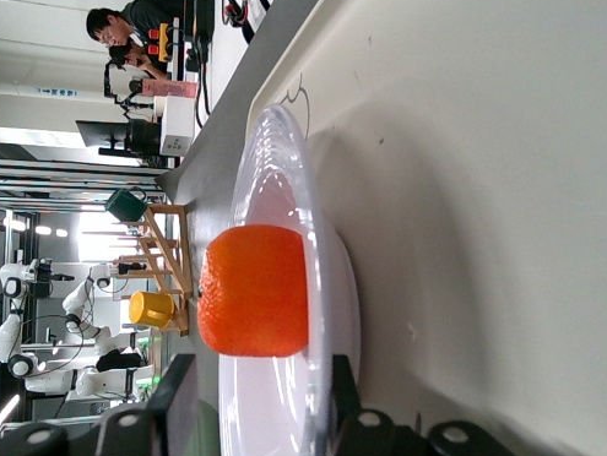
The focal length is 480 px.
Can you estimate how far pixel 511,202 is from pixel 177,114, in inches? 41.0 in
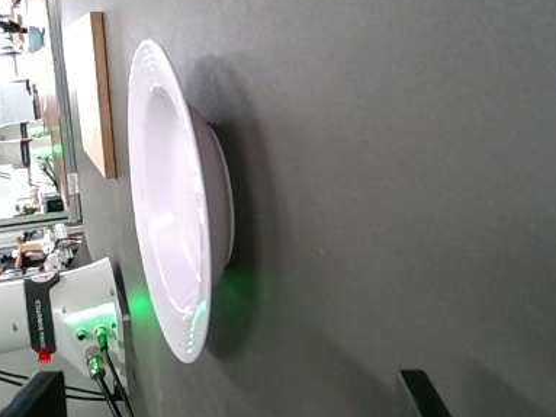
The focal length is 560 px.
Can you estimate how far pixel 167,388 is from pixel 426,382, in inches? 21.6 in
